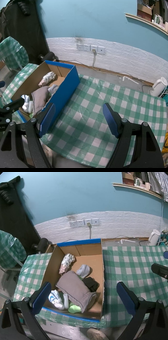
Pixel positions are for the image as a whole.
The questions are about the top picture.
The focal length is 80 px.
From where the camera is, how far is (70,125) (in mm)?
292

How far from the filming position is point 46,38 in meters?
0.919

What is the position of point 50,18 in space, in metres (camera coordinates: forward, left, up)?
(0.648, 0.379, 0.785)

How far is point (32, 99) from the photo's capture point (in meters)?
0.375

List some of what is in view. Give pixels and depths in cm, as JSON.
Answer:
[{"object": "green-checked table", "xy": [115, 95], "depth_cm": 37.3}]

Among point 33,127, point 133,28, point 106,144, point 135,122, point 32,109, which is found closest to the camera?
point 33,127

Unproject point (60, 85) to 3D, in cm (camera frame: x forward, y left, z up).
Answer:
(27.0, 8.3, -0.7)

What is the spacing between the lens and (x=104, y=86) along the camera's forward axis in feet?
1.313

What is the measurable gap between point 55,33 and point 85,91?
88.1cm

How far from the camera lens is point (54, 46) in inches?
39.15

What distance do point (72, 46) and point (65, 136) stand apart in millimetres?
935

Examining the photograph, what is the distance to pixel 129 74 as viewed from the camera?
0.870 m

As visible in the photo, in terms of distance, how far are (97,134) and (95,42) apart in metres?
0.810

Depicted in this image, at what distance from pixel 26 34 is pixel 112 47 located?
0.987 m

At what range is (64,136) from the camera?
0.847ft

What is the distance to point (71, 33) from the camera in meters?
0.768

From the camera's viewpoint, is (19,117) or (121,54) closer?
(19,117)

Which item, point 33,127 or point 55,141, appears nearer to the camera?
point 33,127
